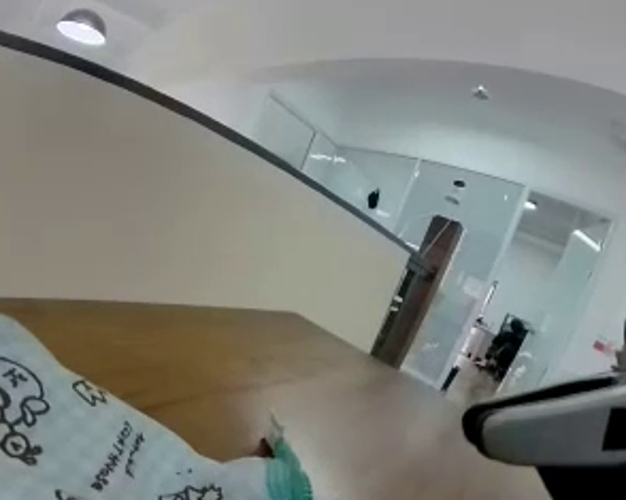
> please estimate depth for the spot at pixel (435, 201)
Roughly 3901 mm.
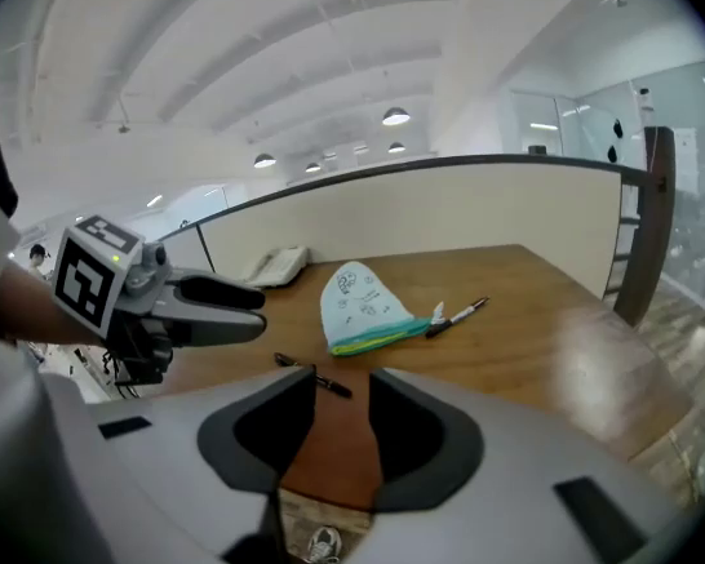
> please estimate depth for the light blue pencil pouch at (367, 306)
Roughly 327 mm.
